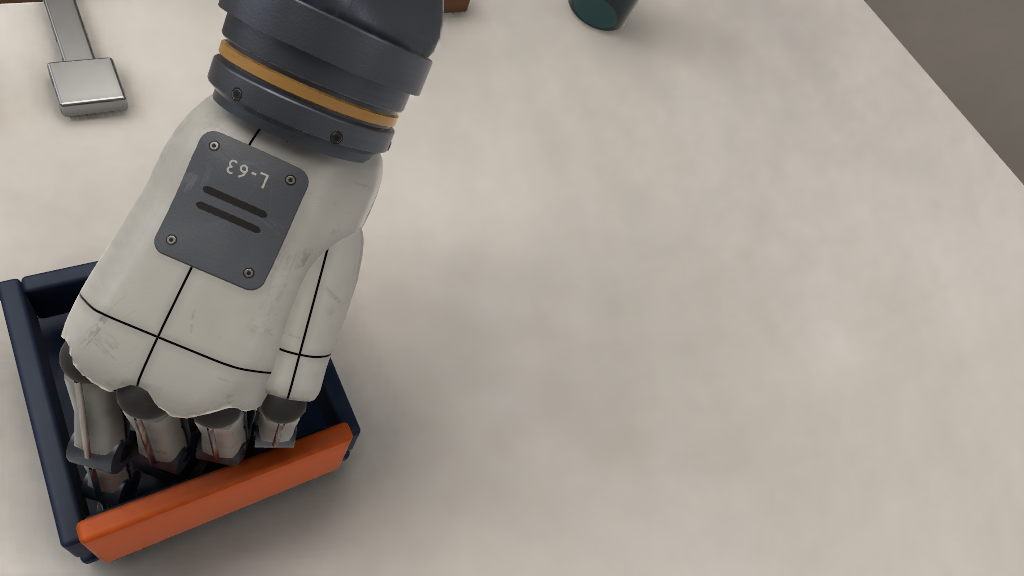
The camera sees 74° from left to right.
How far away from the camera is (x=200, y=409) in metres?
0.204

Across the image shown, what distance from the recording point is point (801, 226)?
20.45 inches

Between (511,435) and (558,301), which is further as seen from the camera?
(558,301)

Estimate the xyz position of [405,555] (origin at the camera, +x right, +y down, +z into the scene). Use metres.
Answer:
(-0.049, 0.123, 0.311)

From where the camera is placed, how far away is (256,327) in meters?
0.207

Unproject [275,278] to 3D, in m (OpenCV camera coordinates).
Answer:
(-0.073, -0.003, 0.209)

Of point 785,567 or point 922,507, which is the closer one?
point 785,567

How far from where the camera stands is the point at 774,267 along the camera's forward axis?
1.598 ft

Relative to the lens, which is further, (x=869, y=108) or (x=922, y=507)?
(x=869, y=108)

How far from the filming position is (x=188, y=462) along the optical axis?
27.0cm

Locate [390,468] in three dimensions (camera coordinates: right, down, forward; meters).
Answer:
(-0.059, 0.088, 0.328)

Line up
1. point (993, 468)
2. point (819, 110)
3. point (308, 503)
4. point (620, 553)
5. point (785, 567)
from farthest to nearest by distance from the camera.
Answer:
point (819, 110) → point (993, 468) → point (785, 567) → point (620, 553) → point (308, 503)

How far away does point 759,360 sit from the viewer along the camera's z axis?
440mm

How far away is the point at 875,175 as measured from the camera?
58.6cm

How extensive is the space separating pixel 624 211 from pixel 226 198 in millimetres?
310

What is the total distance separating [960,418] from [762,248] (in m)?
0.180

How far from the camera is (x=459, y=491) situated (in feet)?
1.096

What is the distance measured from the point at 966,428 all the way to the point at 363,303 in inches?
16.59

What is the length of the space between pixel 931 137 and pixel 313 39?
653 mm

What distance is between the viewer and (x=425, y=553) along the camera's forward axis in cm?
31.5

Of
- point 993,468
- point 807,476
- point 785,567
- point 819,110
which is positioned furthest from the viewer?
point 819,110

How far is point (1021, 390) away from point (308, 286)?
21.41 inches

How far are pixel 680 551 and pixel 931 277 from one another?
0.342 m
